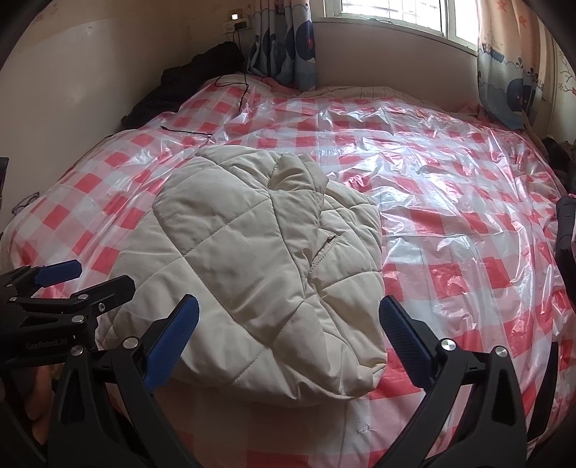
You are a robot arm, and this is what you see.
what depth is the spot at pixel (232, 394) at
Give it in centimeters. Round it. 12 cm
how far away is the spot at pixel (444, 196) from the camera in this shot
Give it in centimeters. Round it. 37 cm
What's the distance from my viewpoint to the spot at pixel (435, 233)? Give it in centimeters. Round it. 31 cm
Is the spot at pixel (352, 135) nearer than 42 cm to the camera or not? no
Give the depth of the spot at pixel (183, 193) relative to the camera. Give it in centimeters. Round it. 21 cm
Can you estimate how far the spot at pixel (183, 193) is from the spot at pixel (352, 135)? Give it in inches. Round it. 22 in
